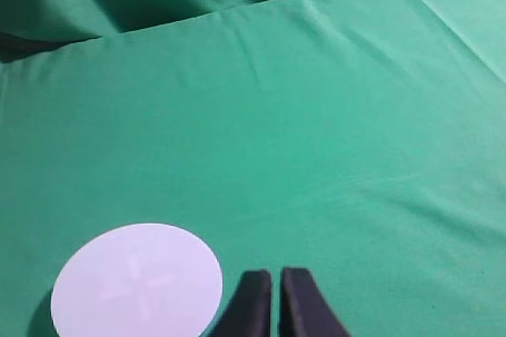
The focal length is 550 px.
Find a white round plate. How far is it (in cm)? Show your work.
Position in the image: (136, 296)
Endpoints: (58, 334), (215, 255)
Span in the image = √((215 − 58)² + (334 − 255)²) = 176 px
Real span ≈ 11.7 cm
Depth = focal length × real span ÷ span in the image = 550 × 11.7 ÷ 176 = 36.6 cm
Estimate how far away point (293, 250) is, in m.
0.408
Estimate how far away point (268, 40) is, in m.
0.639
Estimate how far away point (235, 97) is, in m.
0.564
